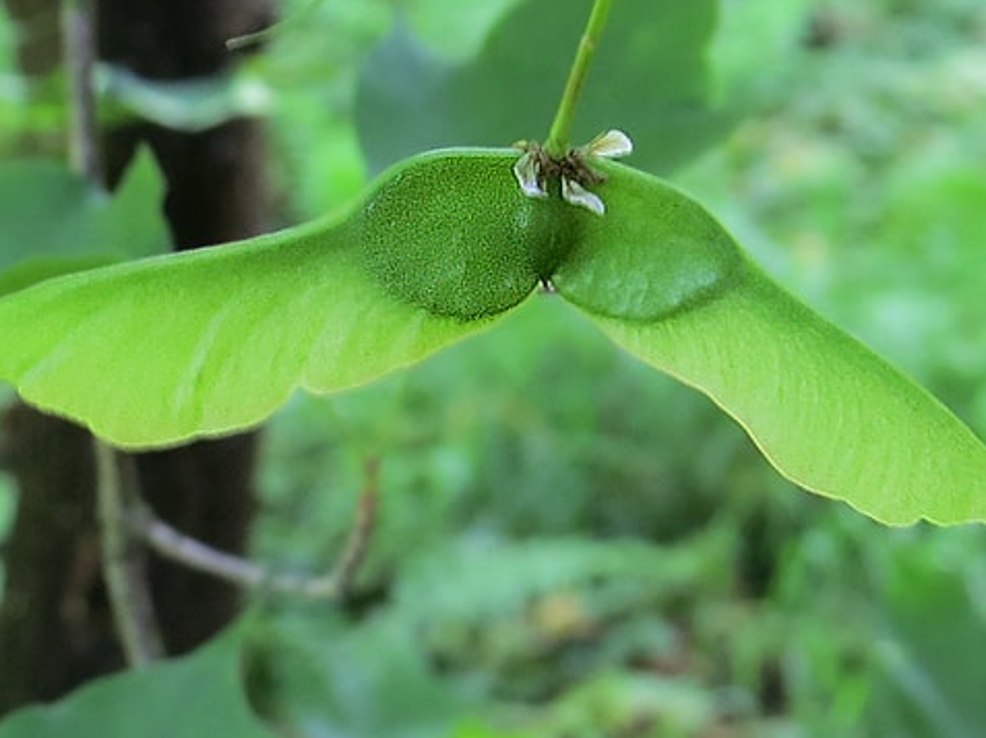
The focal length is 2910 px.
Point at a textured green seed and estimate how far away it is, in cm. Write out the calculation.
Position in the image: (461, 234)
Edges: (352, 224), (600, 224)
Span in the image = 600 - 352 = 248 px
Physical span ≈ 1.9 cm
Distance = focal length · physical span / span in the image = 2910 · 1.9 / 248 = 22.3 cm
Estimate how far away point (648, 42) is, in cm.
34.9
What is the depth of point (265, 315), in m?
0.219
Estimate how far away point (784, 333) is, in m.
0.214
